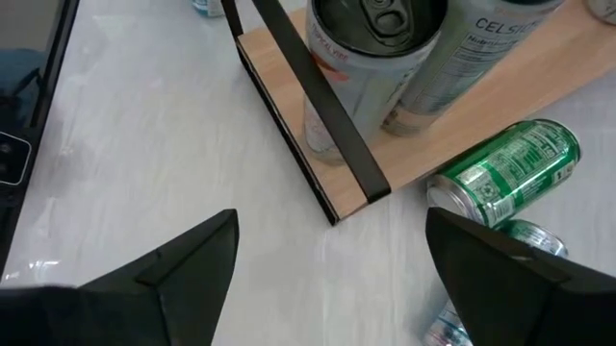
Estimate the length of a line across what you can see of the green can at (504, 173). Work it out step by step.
True size ~ 6.2 cm
Opposite edges: (484, 142), (526, 206)
Apparent size = sqrt((526 - 484)**2 + (206 - 142)**2) = 77 px
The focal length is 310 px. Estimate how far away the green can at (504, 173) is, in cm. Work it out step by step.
Distance from the camera = focal length * true size / apparent size = 310 * 6.2 / 77 = 25.0 cm
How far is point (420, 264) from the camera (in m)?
0.291
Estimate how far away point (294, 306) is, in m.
0.281
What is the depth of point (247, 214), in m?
0.298
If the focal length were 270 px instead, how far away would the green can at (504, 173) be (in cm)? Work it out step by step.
Distance from the camera = focal length * true size / apparent size = 270 * 6.2 / 77 = 21.7 cm
